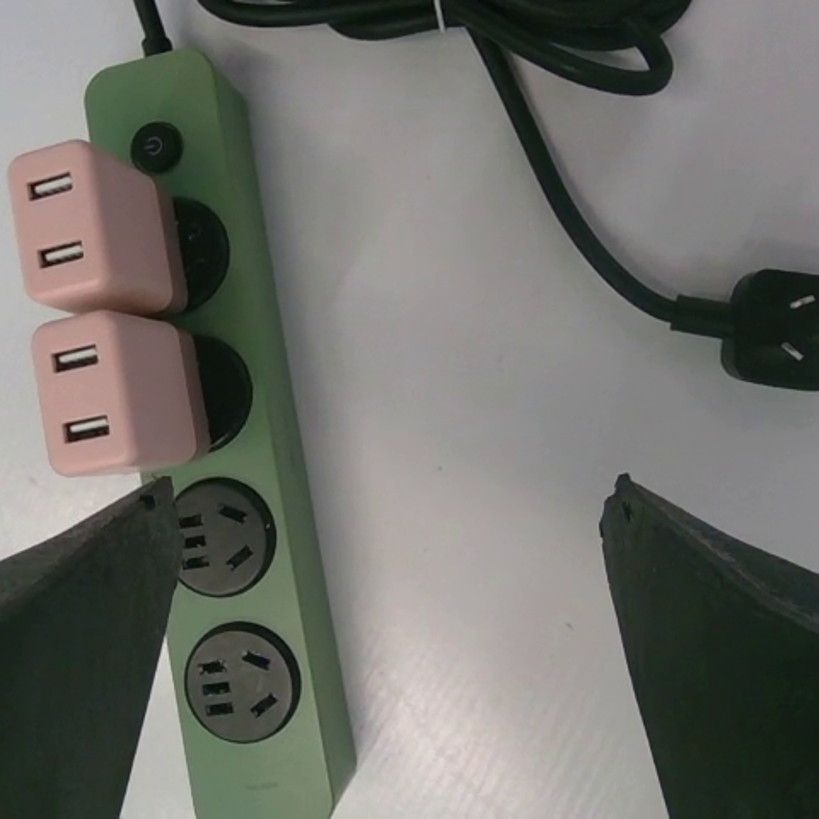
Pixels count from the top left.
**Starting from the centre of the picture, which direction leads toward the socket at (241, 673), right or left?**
Left

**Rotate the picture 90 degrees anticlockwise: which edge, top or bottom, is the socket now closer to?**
Bottom

